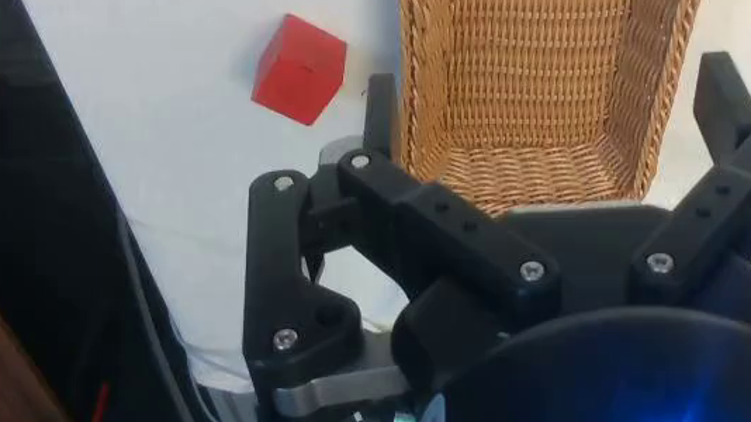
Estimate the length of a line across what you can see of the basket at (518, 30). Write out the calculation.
Actual size ≈ 18.6 cm
Edge pixels: (402, 30), (689, 30)
Size in the image = 689 − 402 = 287 px
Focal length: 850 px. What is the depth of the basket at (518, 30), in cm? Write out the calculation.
Depth = focal length × actual size / size in the image = 850 × 18.6 / 287 = 55.1 cm
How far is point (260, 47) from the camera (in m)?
0.641
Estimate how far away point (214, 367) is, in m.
0.947
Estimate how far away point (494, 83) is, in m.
0.650
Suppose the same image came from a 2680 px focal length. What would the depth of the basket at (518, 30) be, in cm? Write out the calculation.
Depth = focal length × actual size / size in the image = 2680 × 18.6 / 287 = 173.7 cm
